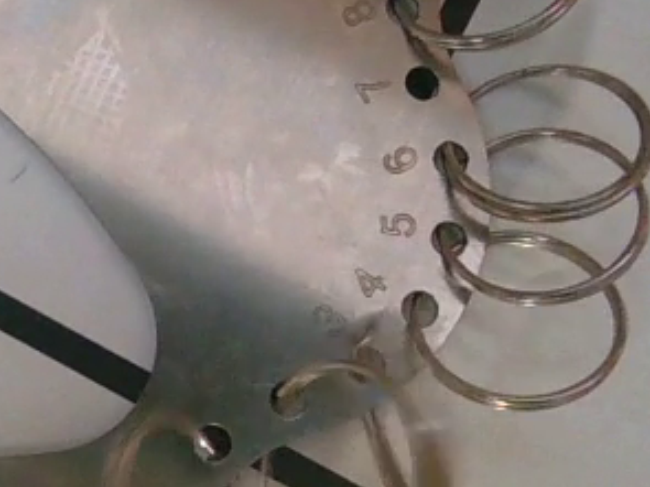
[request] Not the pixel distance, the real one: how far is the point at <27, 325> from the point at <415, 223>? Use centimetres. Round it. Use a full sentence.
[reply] The distance of the point at <27, 325> from the point at <415, 223> is about 5 cm.
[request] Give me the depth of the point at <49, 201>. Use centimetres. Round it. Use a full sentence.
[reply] The point at <49, 201> lies at roughly 10 cm from the camera.
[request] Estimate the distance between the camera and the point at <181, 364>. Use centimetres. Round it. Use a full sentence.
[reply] The range from the camera to the point at <181, 364> is 10 cm.
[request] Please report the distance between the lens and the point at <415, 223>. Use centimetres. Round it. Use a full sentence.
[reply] The distance from the camera to the point at <415, 223> comes out to 11 cm.
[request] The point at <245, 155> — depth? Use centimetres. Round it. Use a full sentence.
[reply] From the lens, the point at <245, 155> is about 10 cm away.
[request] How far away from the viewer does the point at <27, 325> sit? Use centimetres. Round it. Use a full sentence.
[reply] The distance from the camera to the point at <27, 325> comes out to 9 cm.
